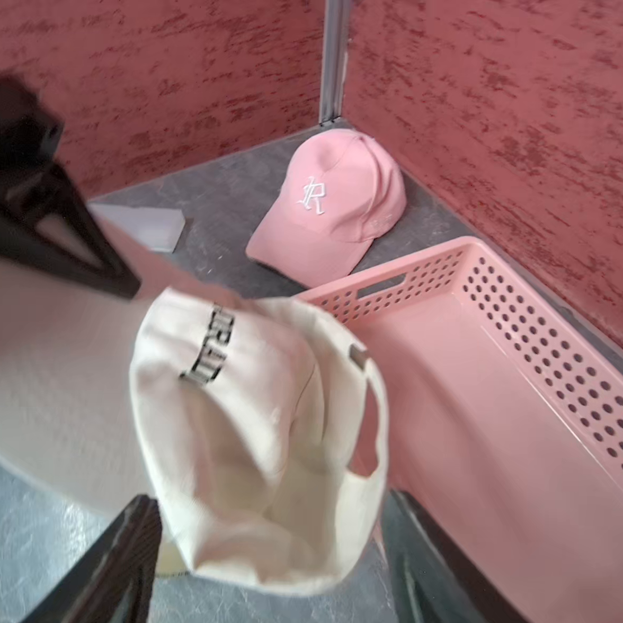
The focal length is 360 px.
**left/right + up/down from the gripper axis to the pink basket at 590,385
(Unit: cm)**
right by 30.4cm, then down by 12.2cm

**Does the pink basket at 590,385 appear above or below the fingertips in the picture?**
above

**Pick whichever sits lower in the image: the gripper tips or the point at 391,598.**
the point at 391,598

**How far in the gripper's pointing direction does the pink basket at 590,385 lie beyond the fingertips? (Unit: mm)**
212mm

